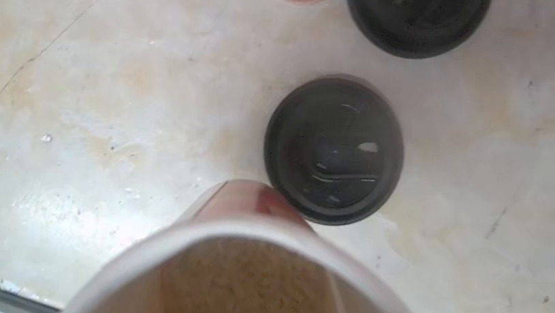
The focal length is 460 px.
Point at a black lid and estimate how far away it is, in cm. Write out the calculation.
Location: (331, 134)
Edge pixels: (284, 99), (386, 200)
Apparent size = √((386 - 284)² + (200 - 99)²) = 144 px
True size ≈ 8.7 cm
Depth = focal length × true size / apparent size = 460 × 8.7 / 144 = 27.8 cm
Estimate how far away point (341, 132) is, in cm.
29.0
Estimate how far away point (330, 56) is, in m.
0.306
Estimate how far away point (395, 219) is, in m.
0.303
